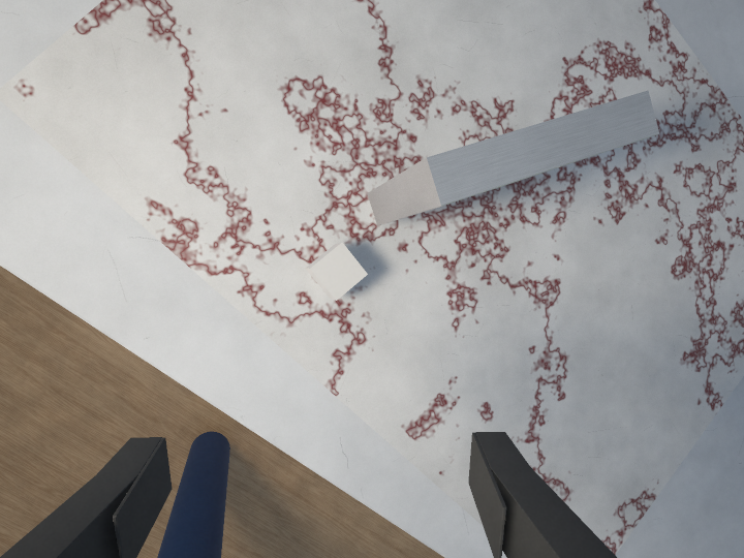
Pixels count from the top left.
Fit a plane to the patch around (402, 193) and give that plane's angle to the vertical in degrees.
0°

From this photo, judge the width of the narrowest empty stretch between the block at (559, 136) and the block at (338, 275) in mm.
34 mm

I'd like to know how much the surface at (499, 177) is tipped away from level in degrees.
0°

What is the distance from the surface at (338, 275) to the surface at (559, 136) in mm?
158 mm

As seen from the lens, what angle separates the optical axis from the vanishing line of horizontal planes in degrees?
75°

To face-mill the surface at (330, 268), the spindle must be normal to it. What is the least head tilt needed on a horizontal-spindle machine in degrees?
90°

